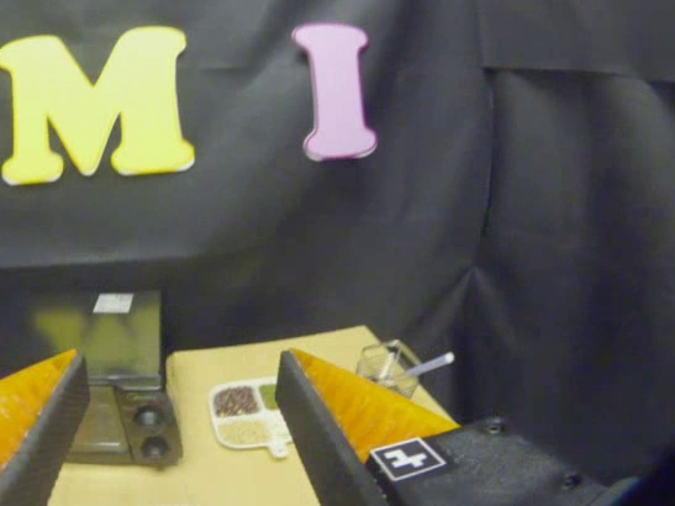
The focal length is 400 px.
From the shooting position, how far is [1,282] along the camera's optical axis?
55.3cm

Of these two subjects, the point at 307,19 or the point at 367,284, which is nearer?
the point at 307,19

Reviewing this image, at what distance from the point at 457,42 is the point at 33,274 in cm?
110.0

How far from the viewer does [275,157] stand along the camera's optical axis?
2.368ft

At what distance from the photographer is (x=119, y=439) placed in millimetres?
373

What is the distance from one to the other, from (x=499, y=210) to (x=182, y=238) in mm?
748

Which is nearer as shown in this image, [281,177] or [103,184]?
[103,184]

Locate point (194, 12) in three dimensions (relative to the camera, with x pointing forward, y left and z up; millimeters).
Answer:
(572, 226, 508)

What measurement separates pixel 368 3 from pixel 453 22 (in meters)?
0.246

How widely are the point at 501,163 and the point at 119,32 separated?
89.9 cm

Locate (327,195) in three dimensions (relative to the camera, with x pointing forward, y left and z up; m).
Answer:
(0.795, 0.018, 0.130)

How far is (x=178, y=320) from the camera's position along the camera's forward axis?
2.418 feet

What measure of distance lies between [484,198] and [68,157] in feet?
3.095

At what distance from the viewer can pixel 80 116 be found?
1.788ft

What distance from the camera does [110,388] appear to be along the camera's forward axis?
0.333 metres

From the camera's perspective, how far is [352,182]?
2.649ft

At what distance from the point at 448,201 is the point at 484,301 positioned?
1.052ft

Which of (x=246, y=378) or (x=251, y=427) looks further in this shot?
(x=246, y=378)

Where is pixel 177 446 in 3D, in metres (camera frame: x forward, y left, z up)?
(0.376, 0.154, -0.259)

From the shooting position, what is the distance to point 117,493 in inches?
14.31

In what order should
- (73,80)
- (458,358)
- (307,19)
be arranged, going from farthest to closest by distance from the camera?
(458,358)
(307,19)
(73,80)

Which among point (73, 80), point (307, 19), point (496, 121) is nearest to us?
point (73, 80)

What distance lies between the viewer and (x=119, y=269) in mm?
654
